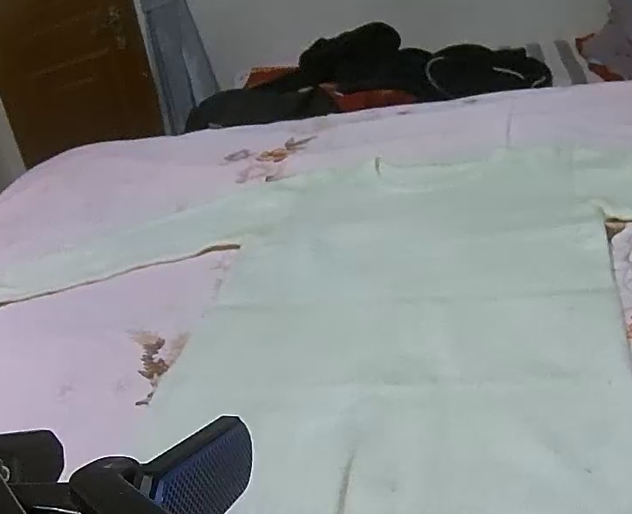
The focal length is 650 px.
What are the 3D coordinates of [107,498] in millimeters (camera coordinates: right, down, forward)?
(-31, 33, 84)

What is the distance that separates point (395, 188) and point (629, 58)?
4.374 ft

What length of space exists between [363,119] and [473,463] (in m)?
0.702

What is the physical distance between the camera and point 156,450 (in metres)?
0.464

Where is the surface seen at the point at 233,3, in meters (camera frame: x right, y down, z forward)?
(-0.354, -0.965, 2.381)

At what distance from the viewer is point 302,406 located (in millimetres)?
468

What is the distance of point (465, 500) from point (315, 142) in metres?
0.649

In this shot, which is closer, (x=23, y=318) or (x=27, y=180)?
(x=23, y=318)

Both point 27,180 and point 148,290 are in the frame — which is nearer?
point 148,290

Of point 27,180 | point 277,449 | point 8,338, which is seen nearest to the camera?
point 277,449

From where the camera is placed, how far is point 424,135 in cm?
86.1

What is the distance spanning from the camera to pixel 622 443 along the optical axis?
35.8 cm

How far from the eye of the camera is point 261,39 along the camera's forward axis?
95.36 inches

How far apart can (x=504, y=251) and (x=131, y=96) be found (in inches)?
92.83

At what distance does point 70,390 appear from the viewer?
558mm

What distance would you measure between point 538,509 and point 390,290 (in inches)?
10.50

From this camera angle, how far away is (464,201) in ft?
2.221

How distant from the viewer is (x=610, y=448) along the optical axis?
357 mm

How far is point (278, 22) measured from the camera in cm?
237.9

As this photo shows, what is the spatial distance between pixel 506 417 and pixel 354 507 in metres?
0.117

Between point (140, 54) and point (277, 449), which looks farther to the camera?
point (140, 54)

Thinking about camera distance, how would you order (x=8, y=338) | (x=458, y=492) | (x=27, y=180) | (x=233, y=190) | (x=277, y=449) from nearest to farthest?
(x=458, y=492), (x=277, y=449), (x=8, y=338), (x=233, y=190), (x=27, y=180)

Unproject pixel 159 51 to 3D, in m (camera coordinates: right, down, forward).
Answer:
(-0.629, -0.770, 2.376)
